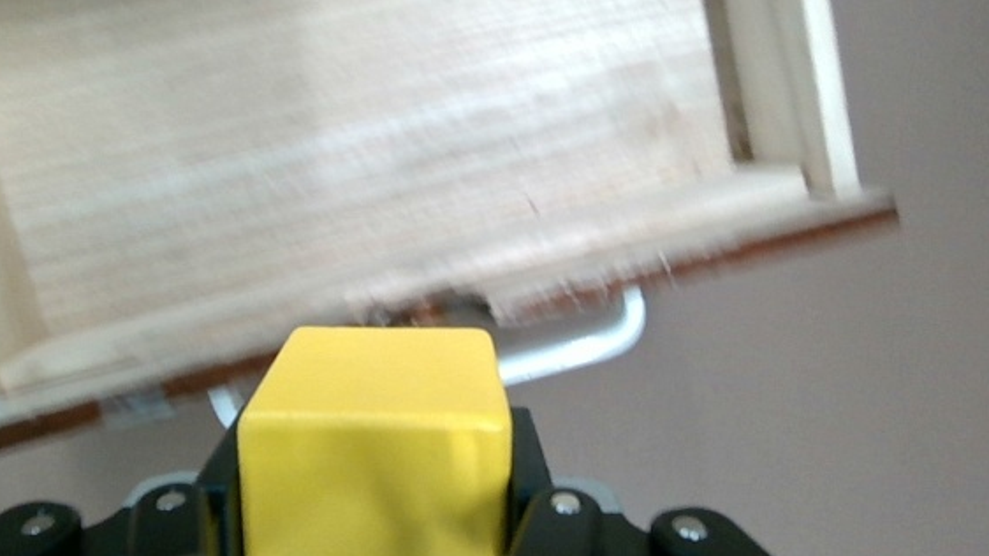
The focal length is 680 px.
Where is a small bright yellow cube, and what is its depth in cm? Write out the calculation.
Pixel: (379, 444)
Edge pixels: (241, 471), (509, 471)
Apparent span = 509 - 241 = 268 px
Physical span ≈ 4.9 cm
Distance = focal length * physical span / apparent span = 680 * 4.9 / 268 = 12.4 cm
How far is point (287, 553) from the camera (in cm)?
12.6
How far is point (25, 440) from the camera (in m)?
0.21
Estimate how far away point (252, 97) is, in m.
0.27
